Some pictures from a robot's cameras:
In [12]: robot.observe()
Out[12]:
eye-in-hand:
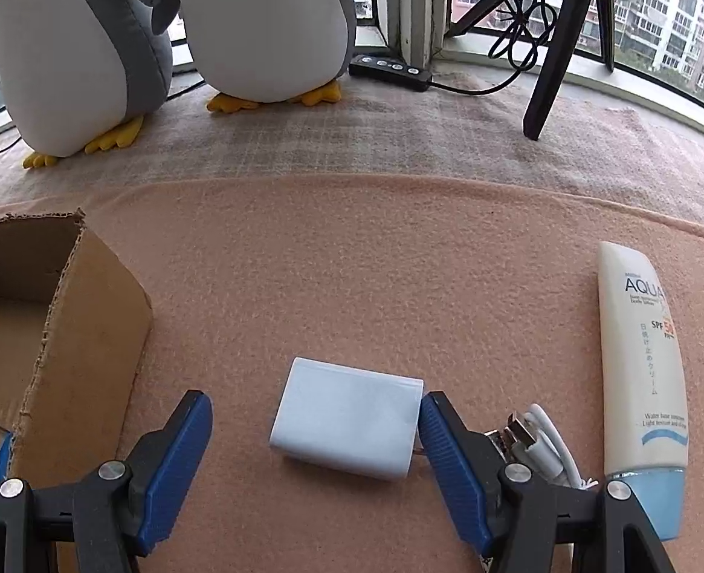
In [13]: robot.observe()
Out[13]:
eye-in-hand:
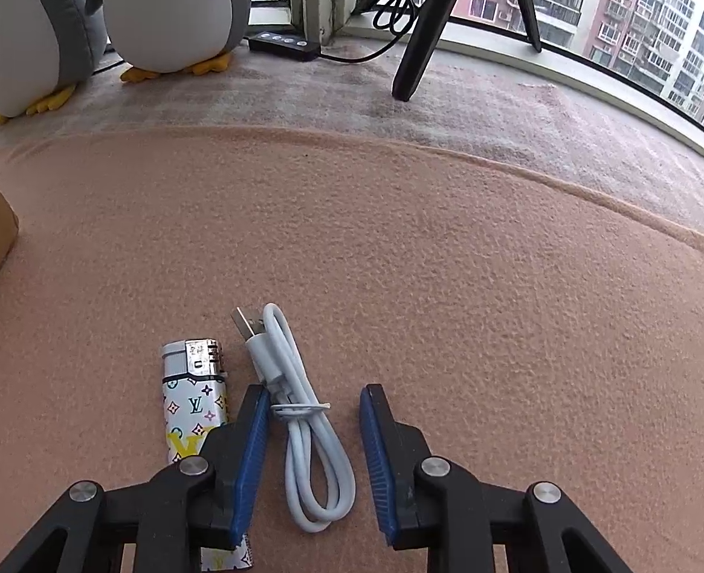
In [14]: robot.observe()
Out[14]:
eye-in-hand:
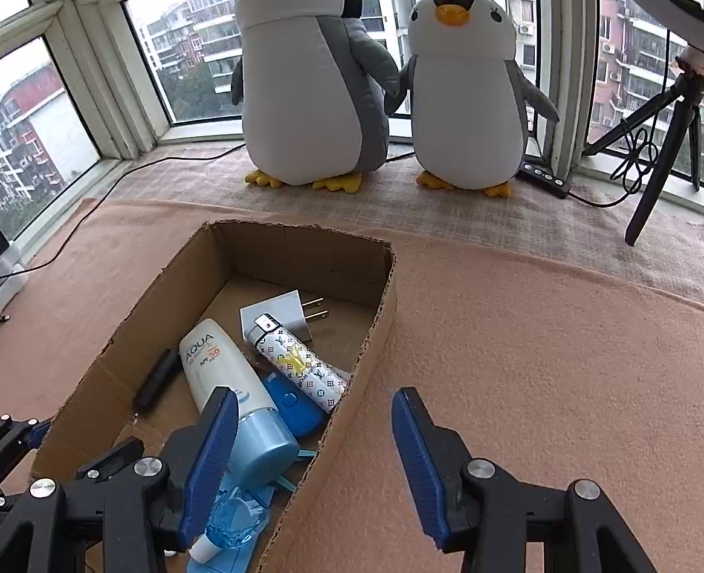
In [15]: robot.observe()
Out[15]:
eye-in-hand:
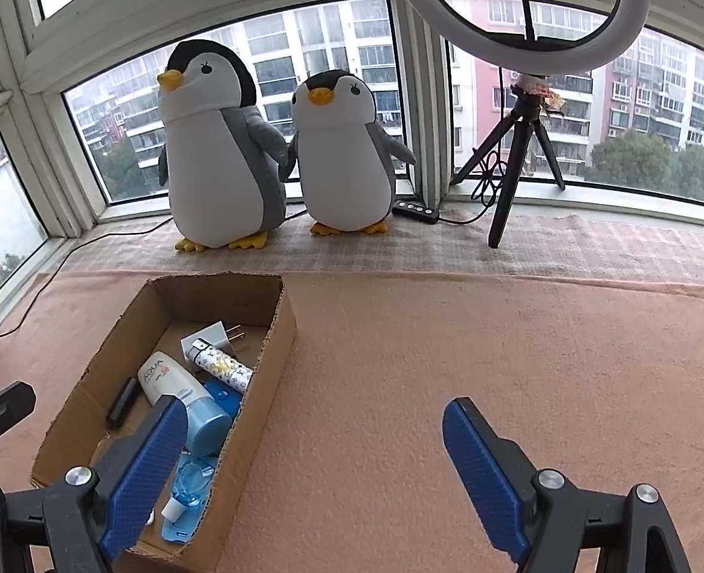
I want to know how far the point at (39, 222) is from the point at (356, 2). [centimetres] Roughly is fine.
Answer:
75 centimetres
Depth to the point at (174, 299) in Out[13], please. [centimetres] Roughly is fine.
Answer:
14 centimetres
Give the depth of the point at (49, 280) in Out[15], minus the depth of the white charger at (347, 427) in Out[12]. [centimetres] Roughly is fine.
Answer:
41 centimetres
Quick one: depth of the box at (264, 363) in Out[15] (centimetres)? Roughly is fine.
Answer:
28 centimetres
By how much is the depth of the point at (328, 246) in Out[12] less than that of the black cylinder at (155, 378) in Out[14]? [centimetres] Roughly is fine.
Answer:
7 centimetres
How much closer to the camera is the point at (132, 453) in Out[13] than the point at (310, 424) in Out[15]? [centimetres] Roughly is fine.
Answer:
18 centimetres
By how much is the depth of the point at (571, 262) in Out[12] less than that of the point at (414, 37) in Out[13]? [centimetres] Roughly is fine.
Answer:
4 centimetres
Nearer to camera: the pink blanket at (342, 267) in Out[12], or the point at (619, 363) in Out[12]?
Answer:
the point at (619, 363) in Out[12]
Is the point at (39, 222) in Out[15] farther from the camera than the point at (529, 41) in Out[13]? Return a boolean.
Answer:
true
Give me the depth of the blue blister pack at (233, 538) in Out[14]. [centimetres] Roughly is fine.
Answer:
17 centimetres
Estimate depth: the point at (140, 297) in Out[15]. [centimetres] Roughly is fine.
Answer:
35 centimetres
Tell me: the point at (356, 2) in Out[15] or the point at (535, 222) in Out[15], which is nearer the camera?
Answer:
the point at (356, 2) in Out[15]
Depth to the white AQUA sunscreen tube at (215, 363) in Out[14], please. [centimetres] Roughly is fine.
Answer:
23 centimetres
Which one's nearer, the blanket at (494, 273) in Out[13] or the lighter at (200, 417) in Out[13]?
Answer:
the lighter
